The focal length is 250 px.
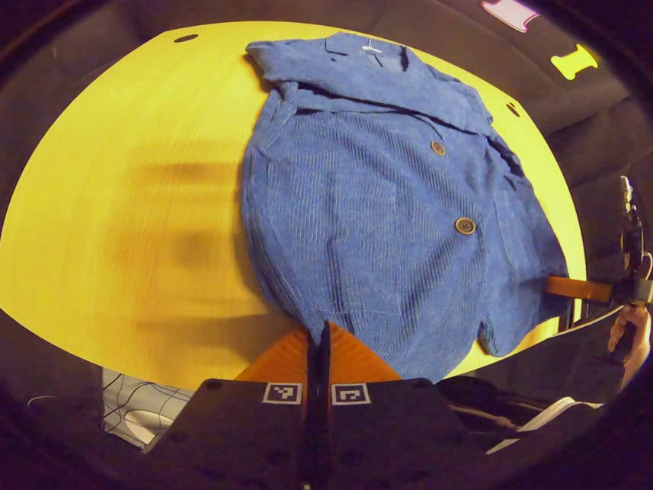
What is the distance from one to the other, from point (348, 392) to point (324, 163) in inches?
8.10

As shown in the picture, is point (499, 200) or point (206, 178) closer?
point (206, 178)

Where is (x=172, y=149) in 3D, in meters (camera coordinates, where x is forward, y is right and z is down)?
(0.193, -0.154, -0.110)

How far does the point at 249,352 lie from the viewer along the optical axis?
0.164 meters

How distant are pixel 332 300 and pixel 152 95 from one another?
14.81 inches

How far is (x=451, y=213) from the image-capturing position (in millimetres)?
226

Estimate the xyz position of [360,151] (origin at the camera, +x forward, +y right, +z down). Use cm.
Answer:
(22.5, 3.5, -10.6)

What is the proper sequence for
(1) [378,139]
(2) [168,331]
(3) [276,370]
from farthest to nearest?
(1) [378,139] > (2) [168,331] > (3) [276,370]

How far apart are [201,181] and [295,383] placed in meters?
0.196

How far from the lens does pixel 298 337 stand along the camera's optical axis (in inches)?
5.05

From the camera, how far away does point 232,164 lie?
20.3 cm

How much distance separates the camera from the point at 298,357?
0.107 m

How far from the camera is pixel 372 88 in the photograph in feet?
0.791

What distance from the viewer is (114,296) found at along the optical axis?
14.6cm

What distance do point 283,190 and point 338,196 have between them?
0.048 metres

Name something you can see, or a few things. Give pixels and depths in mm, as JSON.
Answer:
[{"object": "jacket", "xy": [378, 216], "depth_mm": 212}]

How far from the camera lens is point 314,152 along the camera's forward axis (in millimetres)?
219

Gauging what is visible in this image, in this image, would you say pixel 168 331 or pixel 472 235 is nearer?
pixel 168 331
